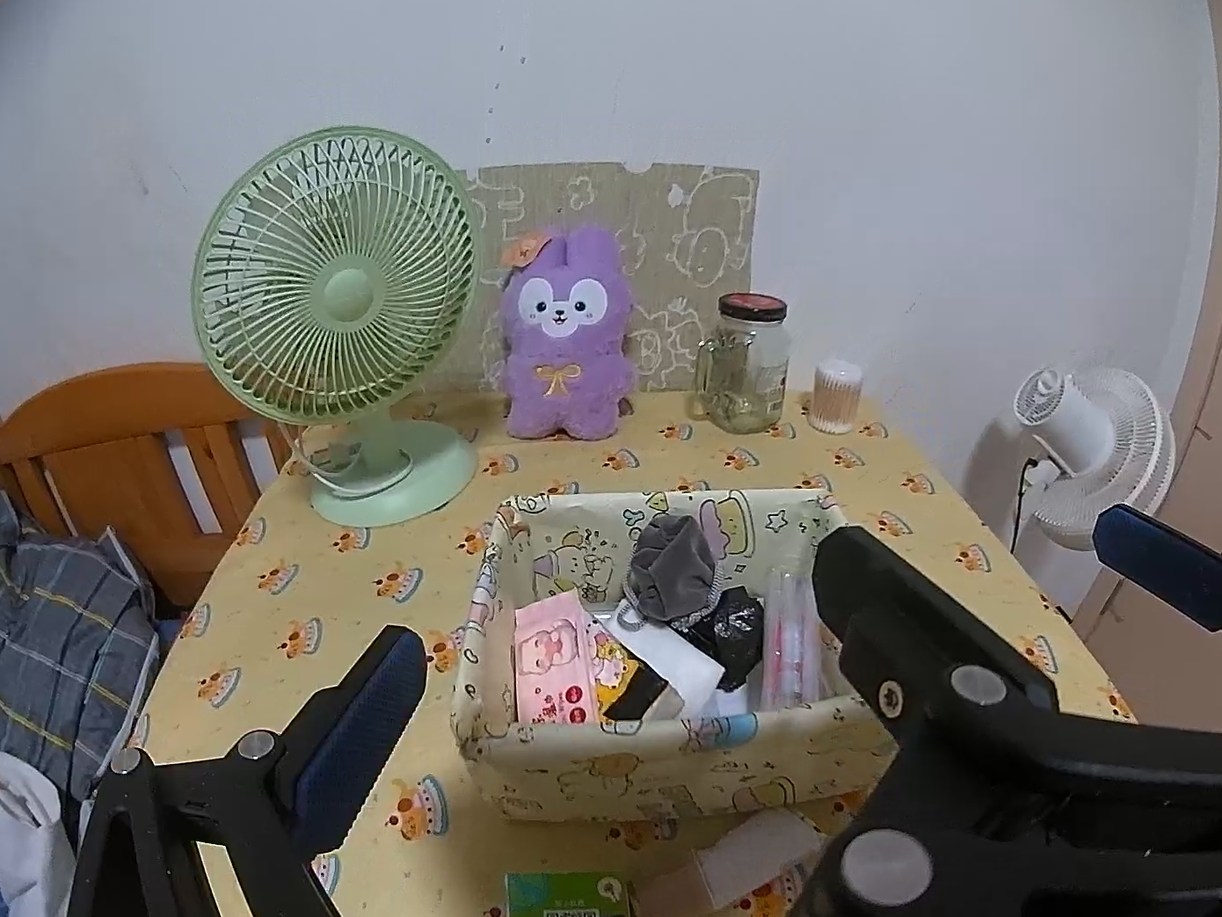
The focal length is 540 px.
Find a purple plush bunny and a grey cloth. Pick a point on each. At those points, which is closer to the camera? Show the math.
Purple plush bunny: at (564, 308), depth ≈ 52.0 cm
Grey cloth: at (672, 562), depth ≈ 27.4 cm
Compare the depths: 27.4 < 52.0
Closer: grey cloth
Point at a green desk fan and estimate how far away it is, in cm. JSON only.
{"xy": [335, 260], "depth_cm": 28.3}
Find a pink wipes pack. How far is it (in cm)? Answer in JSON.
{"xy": [555, 689], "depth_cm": 23.6}
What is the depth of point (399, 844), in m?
0.21
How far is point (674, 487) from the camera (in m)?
0.49
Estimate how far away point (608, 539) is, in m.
0.31
